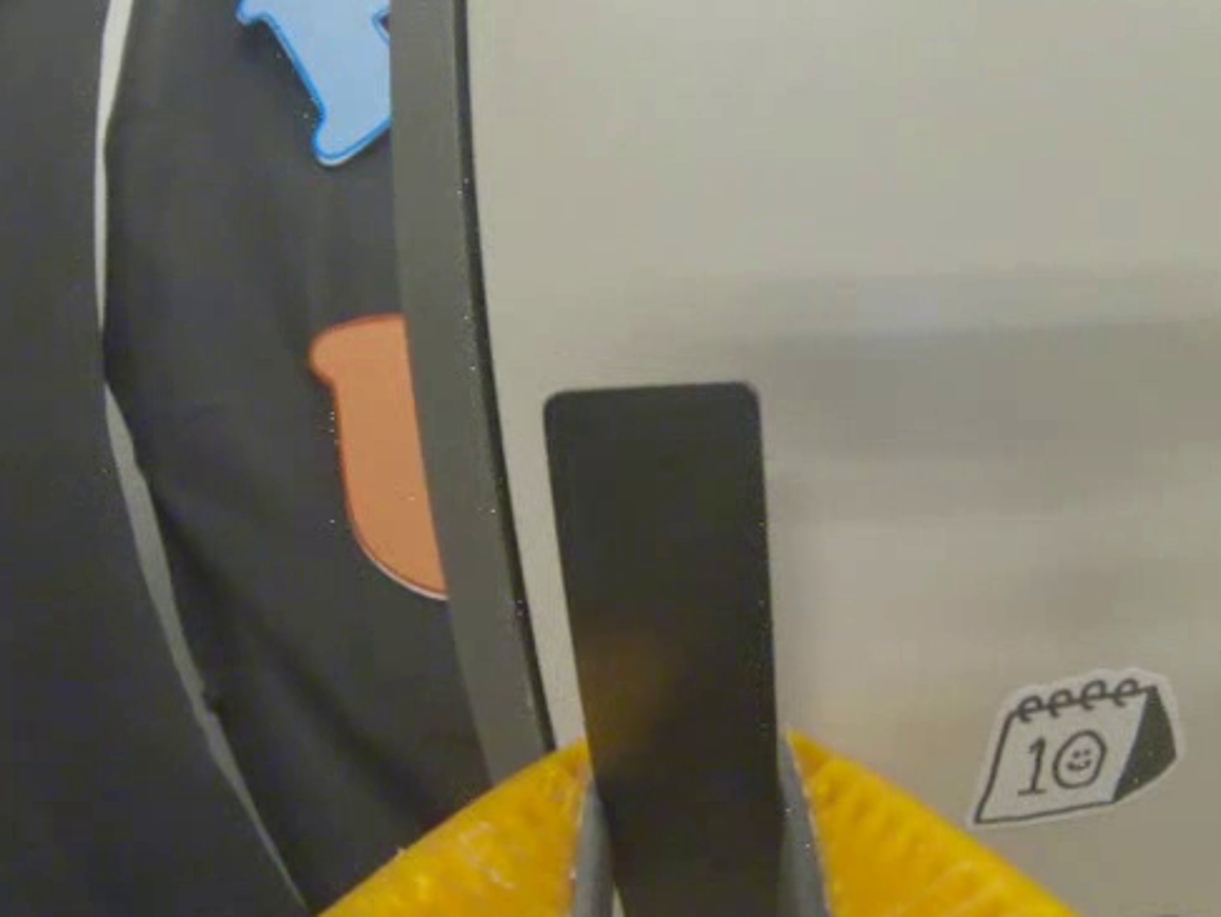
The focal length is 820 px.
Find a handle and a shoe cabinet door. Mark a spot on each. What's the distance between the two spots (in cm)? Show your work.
Handle: pixel (672, 669), depth ≈ 12.0 cm
Shoe cabinet door: pixel (1058, 270), depth ≈ 13.1 cm
Difference in the image plane ≈ 10.1 cm
Depth difference = 13.1 - 12.0 = 1.1 cm
Total distance = √(difference in the image plane² + depth difference²) = √(10.1² + 1.1²) = 10.2 cm
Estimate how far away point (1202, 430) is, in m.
0.132
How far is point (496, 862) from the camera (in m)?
0.102
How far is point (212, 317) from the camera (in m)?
0.735
